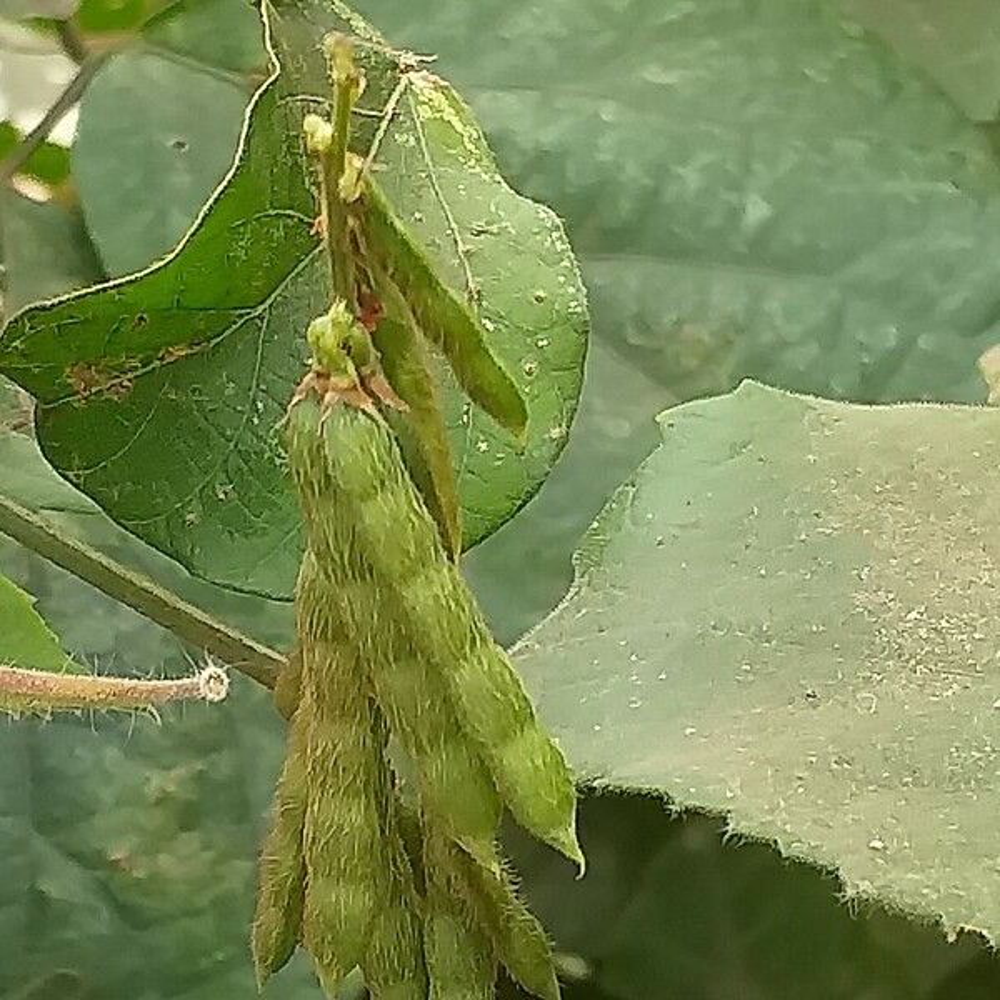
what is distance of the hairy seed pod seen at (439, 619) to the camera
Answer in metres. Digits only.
0.220
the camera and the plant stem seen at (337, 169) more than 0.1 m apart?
Yes
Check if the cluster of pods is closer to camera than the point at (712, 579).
Yes
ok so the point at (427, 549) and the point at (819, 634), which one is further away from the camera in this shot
point at (819, 634)
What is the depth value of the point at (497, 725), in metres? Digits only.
0.223
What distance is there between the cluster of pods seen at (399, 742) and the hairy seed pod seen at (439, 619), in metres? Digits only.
0.013
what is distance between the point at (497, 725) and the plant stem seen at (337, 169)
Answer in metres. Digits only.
0.045
